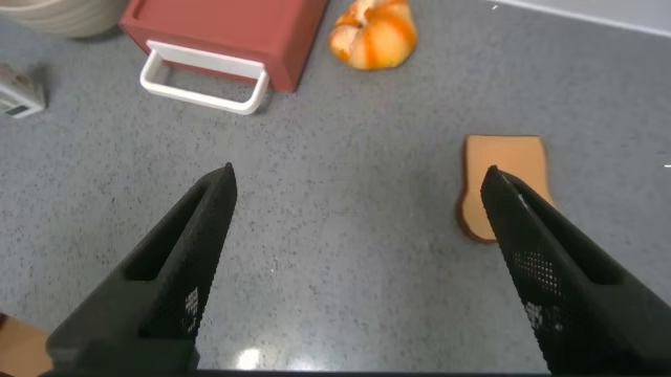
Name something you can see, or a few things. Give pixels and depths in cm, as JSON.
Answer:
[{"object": "drawer", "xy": [215, 30], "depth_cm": 36.8}]

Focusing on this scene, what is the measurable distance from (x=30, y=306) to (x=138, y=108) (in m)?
0.260

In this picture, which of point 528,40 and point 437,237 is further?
point 528,40

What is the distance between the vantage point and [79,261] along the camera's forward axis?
389 mm

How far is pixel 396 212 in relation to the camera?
37.3 cm

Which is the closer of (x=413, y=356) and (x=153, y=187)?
(x=413, y=356)

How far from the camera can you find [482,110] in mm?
398

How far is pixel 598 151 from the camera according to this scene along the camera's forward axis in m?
0.373

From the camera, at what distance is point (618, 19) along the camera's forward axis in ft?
1.345

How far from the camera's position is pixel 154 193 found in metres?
0.404

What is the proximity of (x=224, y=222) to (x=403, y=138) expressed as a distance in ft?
1.037

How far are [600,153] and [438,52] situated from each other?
0.216 meters

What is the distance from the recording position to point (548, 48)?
1.355ft

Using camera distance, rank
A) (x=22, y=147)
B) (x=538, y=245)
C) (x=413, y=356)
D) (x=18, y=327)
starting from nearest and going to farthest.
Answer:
(x=538, y=245), (x=413, y=356), (x=18, y=327), (x=22, y=147)

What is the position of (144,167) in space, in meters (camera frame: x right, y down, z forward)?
(-0.231, -0.031, 0.414)

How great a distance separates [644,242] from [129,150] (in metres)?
0.586

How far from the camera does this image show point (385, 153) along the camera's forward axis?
393 millimetres

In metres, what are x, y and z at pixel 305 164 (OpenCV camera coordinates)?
(-0.032, -0.032, 0.398)
